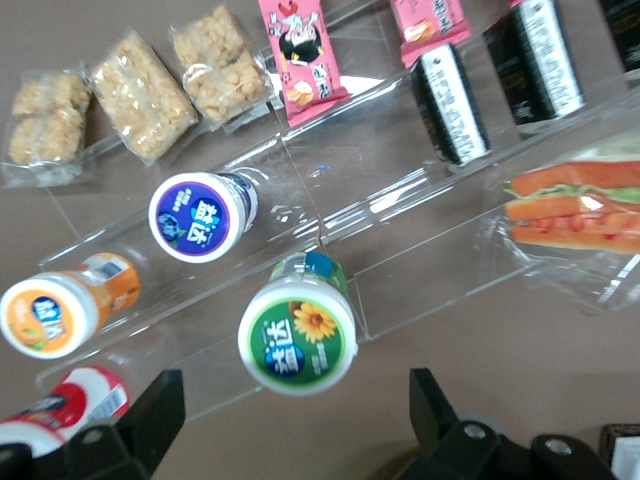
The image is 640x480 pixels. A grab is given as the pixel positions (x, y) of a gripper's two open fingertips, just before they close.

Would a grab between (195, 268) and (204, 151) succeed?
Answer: Yes

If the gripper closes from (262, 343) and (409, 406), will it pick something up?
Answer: No

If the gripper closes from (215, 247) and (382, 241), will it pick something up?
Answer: No

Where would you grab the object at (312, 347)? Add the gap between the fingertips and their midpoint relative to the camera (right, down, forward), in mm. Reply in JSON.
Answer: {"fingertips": [[230, 301], [373, 331]], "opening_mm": 78, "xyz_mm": [-12, 41, 206]}

